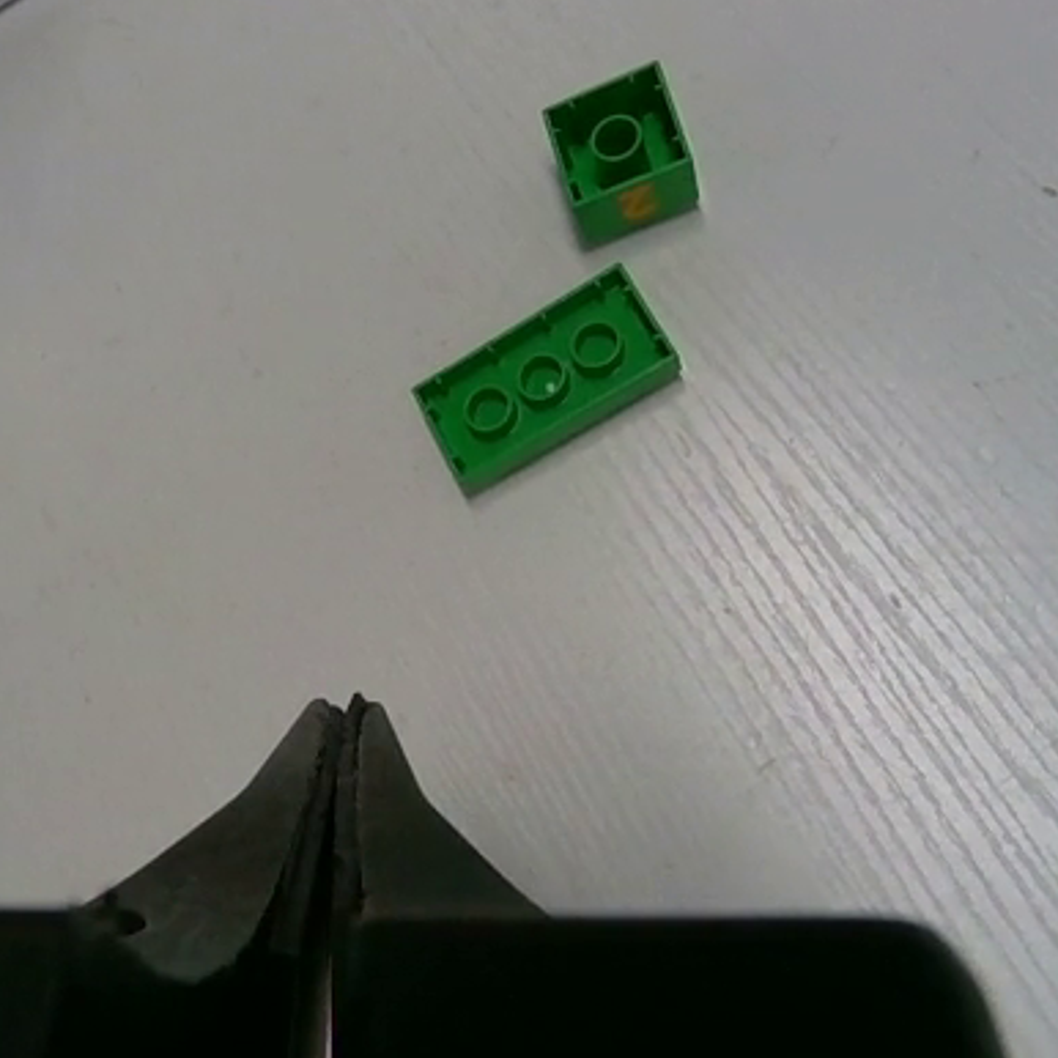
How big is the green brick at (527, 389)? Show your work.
True span ≈ 6.4 cm
Edge pixels: (438, 442), (651, 318)
Apparent span = √((651 − 438)² + (442 − 318)²) = 246 px
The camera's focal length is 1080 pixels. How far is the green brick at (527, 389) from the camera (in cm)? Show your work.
Depth = focal length × true span / apparent span = 1080 × 6.4 / 246 = 28.1 cm
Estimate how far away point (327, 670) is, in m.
0.30
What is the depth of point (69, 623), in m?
0.33
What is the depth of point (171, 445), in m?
0.33
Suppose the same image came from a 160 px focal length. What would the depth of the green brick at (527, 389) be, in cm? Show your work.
Depth = focal length × true span / apparent span = 160 × 6.4 / 246 = 4.2 cm
